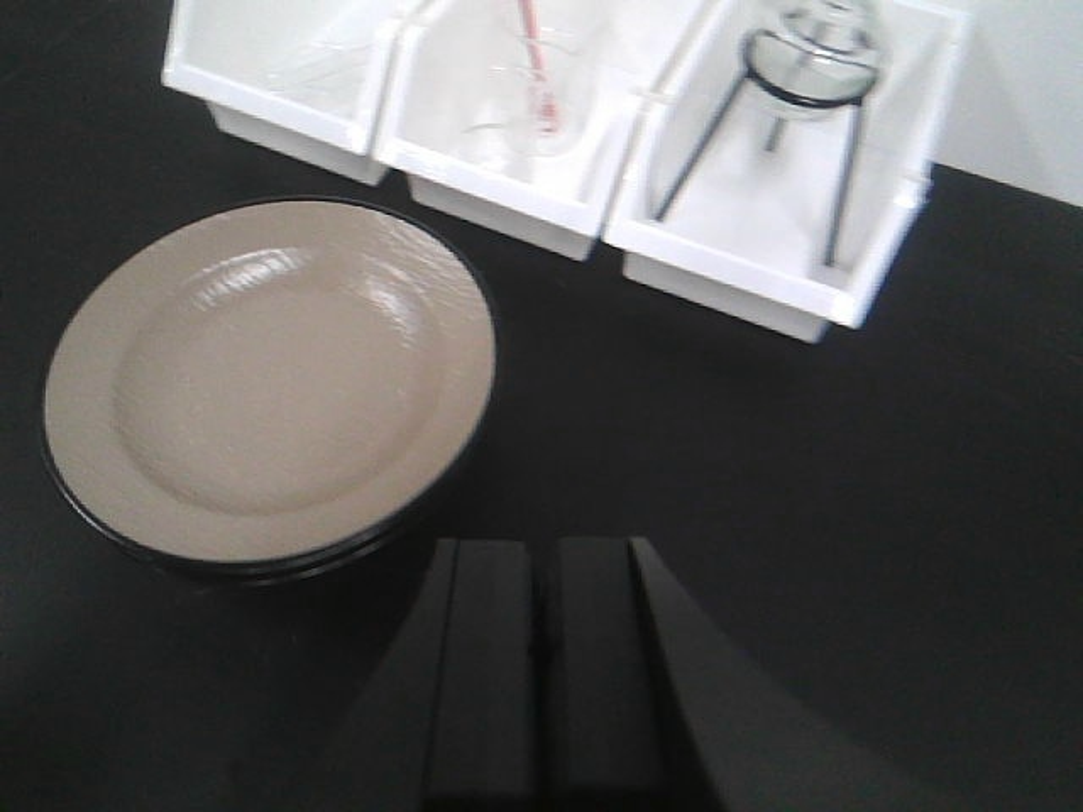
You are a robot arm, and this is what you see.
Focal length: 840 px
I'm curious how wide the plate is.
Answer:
0.215m
